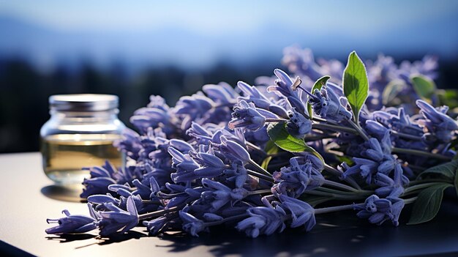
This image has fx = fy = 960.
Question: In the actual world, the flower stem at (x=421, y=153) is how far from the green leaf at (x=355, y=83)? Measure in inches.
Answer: 3

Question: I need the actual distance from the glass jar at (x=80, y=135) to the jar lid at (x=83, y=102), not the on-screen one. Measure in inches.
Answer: 1

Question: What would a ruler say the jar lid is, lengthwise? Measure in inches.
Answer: 2

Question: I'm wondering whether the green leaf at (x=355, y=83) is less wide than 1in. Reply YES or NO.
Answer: YES

